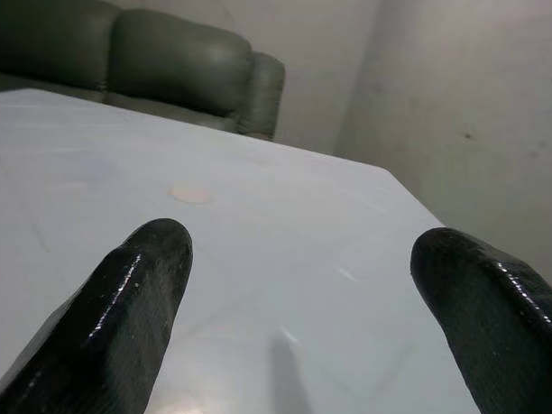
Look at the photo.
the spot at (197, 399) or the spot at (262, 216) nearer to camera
The spot at (197, 399).
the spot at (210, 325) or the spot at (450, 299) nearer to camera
The spot at (450, 299).
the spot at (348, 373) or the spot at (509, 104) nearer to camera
The spot at (348, 373).
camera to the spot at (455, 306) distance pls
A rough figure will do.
8 cm.
